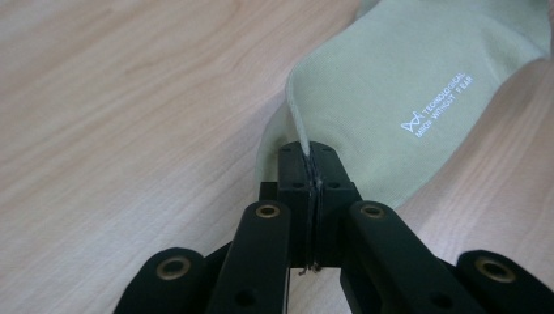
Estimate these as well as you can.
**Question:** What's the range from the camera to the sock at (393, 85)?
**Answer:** 131mm.

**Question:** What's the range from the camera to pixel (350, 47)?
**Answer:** 139mm.

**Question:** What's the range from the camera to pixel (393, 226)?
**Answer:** 68mm.

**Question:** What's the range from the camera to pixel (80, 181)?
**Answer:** 157mm.

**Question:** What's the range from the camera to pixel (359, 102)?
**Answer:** 127mm.

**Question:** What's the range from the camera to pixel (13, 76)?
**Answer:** 185mm.

